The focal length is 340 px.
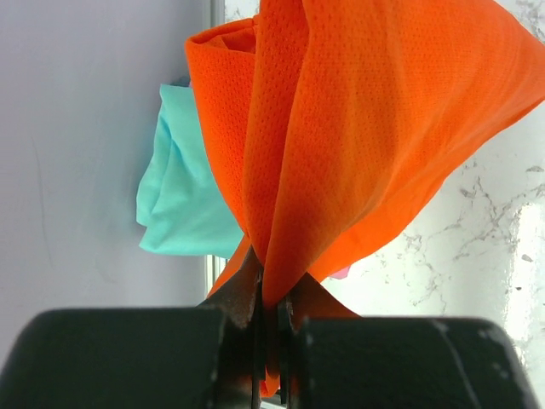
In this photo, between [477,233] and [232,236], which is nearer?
[232,236]

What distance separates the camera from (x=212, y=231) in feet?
1.088

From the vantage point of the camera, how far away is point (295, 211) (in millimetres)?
95

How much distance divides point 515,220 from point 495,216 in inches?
0.75

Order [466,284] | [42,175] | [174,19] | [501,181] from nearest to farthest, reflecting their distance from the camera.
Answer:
[42,175] < [501,181] < [466,284] < [174,19]

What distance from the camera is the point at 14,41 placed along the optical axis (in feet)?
0.814

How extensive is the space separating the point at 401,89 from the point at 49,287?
12.53 inches

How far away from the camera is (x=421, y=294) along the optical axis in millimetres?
383

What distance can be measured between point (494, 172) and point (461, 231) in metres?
0.069

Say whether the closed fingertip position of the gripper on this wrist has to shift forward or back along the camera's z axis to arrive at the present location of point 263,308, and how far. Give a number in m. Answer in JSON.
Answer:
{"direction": "back", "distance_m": 0.073}

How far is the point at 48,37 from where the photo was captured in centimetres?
27.2

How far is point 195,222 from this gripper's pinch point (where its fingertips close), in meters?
0.205

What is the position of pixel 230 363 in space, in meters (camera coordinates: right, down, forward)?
(-0.006, 0.021, 0.043)

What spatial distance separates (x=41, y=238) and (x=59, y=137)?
0.087 metres

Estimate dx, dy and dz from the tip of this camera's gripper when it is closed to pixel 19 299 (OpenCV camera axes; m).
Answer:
(-0.205, 0.056, 0.115)

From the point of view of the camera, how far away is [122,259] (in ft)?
1.203

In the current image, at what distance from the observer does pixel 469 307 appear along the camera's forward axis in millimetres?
368

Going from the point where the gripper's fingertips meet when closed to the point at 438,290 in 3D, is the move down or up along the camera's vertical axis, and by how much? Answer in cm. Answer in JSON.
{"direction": "down", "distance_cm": 7.7}

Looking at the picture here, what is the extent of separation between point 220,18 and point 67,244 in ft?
1.066

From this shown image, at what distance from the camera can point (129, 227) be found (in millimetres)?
373

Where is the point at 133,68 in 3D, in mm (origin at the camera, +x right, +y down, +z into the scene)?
(-156, -149, 359)

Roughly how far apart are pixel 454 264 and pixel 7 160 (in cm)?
42.8

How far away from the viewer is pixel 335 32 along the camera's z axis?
89mm

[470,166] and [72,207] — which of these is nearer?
[72,207]

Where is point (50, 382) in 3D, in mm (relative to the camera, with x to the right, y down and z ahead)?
(-20, 16, 30)

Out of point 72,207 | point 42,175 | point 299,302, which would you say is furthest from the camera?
point 72,207

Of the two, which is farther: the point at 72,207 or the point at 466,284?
the point at 466,284
